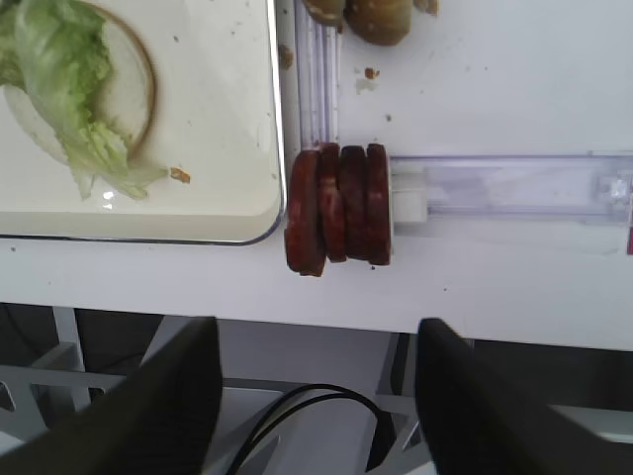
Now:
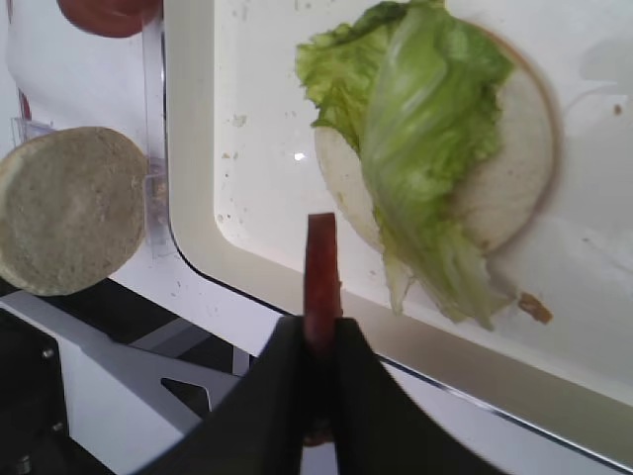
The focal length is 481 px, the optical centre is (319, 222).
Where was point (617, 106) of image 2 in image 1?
[175, 36]
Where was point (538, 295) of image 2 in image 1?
[178, 165]
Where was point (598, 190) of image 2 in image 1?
[183, 89]
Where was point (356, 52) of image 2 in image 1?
[7, 26]
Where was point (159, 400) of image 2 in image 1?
out of view
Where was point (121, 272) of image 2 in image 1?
out of view
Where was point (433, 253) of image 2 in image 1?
[92, 145]
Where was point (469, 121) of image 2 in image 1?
[84, 55]
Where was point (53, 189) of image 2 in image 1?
out of view
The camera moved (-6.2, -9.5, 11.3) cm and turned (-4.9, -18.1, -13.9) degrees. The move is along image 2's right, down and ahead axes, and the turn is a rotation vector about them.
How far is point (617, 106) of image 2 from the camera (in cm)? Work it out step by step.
Same point in image 1: (175, 36)
Lens distortion: small
With the camera's turn undone = (175, 36) rotated by (4.9, 18.1, 13.9) degrees = (381, -18)
Parallax in x = 381 - 617 = -236 px
Pixels from centre = 381 - 319 = 62 px
Depth = (focal length * move right - pixels from centre * move ahead) / parallax = (481 * (-6.2) - 62 * 11.3) / (-236) = (-2982.2 - 700.6) / (-236) = -3682.8 / (-236) = 15.6 cm
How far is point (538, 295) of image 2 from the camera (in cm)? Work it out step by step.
Same point in image 1: (178, 165)
Lens distortion: small
With the camera's turn undone = (178, 165) rotated by (4.9, 18.1, 13.9) degrees = (354, 112)
Parallax in x = 354 - 538 = -184 px
Pixels from centre = 354 - 319 = 35 px
Depth = (focal length * move right - pixels from centre * move ahead) / parallax = (481 * (-6.2) - 35 * 11.3) / (-184) = (-2982.2 - 395.5) / (-184) = -3377.7 / (-184) = 18.4 cm
